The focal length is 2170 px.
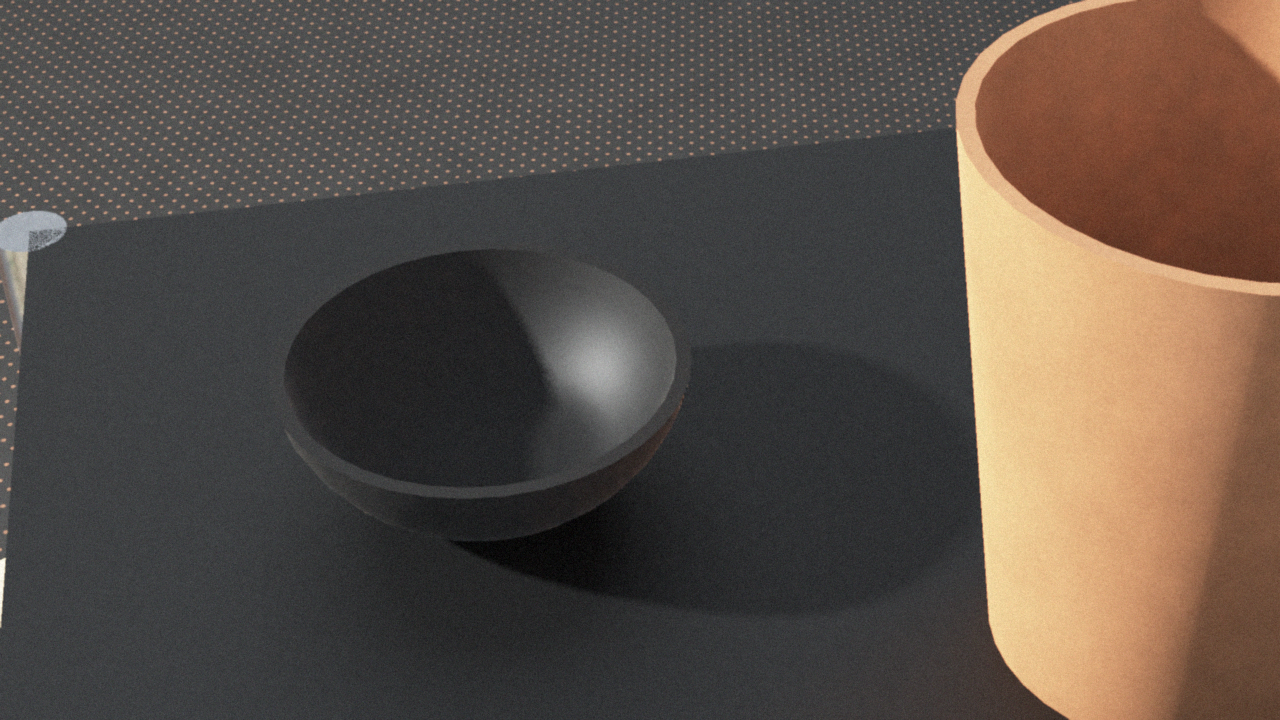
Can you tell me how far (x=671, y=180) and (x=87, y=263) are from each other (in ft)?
0.452

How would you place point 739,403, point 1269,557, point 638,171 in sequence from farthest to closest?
point 638,171 > point 739,403 > point 1269,557

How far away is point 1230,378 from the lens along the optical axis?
312 mm

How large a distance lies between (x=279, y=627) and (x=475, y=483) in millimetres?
50

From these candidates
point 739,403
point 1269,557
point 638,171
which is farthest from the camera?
point 638,171

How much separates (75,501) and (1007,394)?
19.2 centimetres

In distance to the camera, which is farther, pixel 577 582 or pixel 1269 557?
pixel 577 582

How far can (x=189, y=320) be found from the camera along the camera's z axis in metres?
0.480

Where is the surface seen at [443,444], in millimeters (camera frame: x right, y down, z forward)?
(-40, 17, 438)

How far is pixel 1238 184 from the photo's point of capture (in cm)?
38.5

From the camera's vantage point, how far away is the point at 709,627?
40.1 centimetres

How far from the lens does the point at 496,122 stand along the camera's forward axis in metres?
2.514

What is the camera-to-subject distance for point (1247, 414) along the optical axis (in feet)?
1.039

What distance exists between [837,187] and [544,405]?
11.0 cm

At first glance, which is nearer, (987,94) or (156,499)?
(987,94)

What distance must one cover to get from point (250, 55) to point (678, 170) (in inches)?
86.67

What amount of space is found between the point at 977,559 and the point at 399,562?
4.35 inches

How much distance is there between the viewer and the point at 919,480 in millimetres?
433

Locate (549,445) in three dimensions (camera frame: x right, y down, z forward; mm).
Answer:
(-18, 17, 437)

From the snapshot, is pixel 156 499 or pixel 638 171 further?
pixel 638 171

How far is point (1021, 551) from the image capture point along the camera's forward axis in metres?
0.365

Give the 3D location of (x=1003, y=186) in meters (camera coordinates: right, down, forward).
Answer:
(0.054, -0.026, 0.323)

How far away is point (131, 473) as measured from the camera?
438mm
